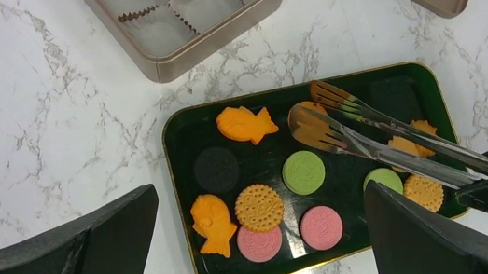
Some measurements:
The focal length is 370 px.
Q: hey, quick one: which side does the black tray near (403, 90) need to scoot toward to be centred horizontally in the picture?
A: Left
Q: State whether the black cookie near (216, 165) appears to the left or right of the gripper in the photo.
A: Left
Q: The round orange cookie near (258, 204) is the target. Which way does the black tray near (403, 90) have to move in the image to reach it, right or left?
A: Left
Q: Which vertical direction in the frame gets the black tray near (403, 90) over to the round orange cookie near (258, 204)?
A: Down
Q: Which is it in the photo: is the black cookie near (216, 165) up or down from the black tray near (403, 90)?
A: Down
